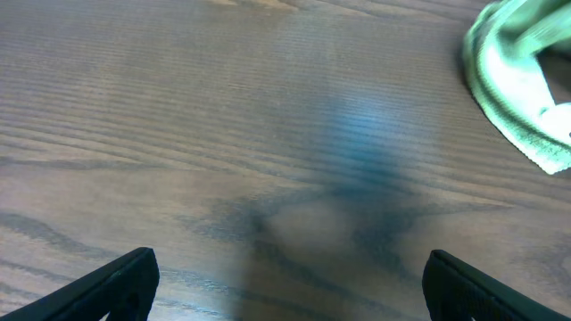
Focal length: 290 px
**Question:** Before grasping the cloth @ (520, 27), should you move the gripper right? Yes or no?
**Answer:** Yes.

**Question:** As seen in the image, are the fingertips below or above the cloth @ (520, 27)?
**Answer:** Below.

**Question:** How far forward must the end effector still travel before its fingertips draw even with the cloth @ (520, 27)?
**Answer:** 205 mm.

